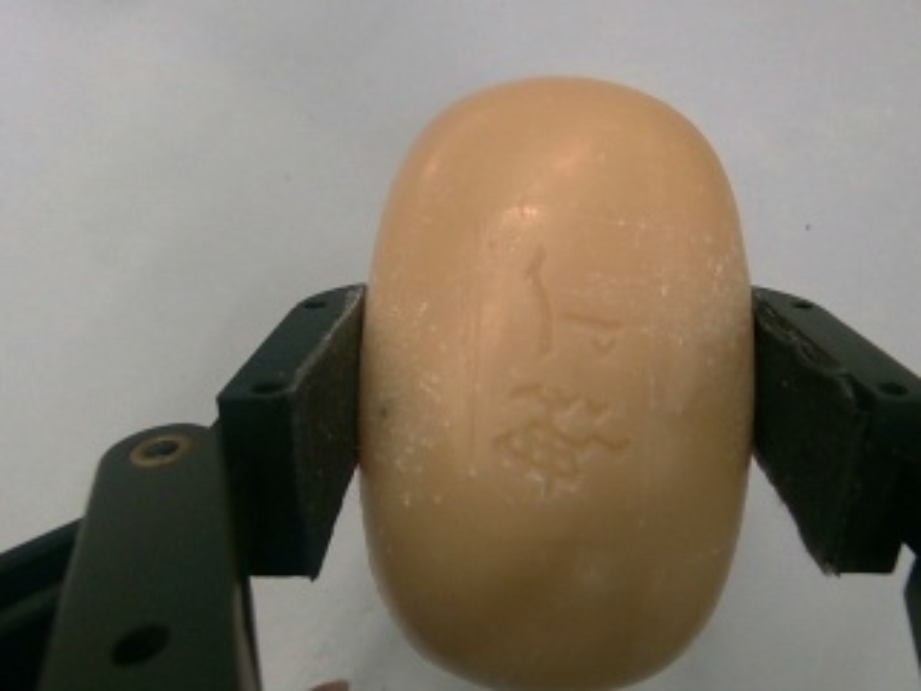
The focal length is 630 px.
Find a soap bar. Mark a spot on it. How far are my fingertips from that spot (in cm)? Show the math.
Where the fingertips would meet: at (540, 318), depth ≈ 10.8 cm
Soap bar: at (556, 355), depth ≈ 8.1 cm
Forward = object depth − fingertip depth = 8.1 − 10.8 = -2.7 cm
Right of the fingertips ≈ 0.1 cm
Down from the fingertips ≈ 0.6 cm
Distance = √(forward² + right² + down²) = √((-2.7)² + 0.1² + 0.6²) = 2.8 cm
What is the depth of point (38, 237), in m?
0.175
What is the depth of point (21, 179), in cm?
17.8
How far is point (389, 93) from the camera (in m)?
0.183
